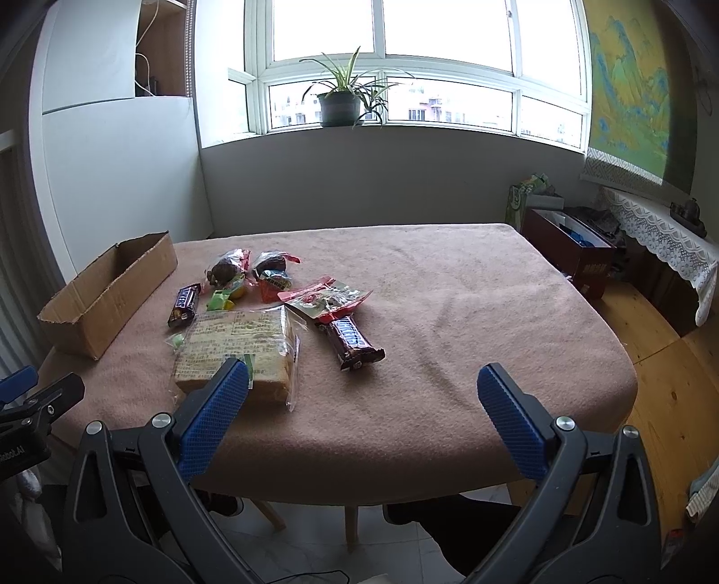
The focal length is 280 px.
> Which one is more distant from the lens: the surface at (223,280) or the surface at (558,158)?
the surface at (558,158)
> Which one is more distant from the lens: the surface at (516,254) or the surface at (140,275)?
the surface at (516,254)
> Which one is more distant from the lens: the surface at (241,203) or the surface at (541,249)?
the surface at (241,203)
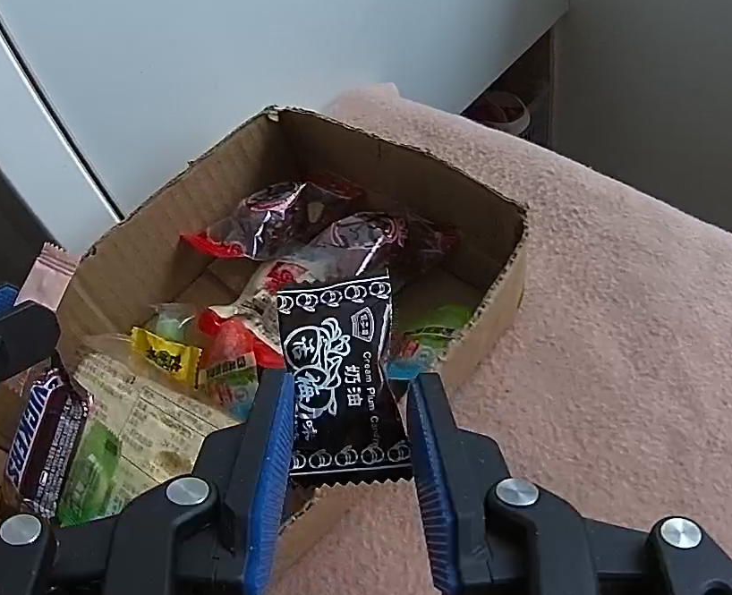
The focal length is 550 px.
> Which one is more distant from the lens: the surface at (114,114) or the surface at (700,374)?
the surface at (114,114)
> Which one is more distant from the lens: the surface at (210,3) or the surface at (370,505)?
the surface at (210,3)
> Which one is more distant from the lens: the surface at (378,435) or the surface at (313,208)?
the surface at (313,208)
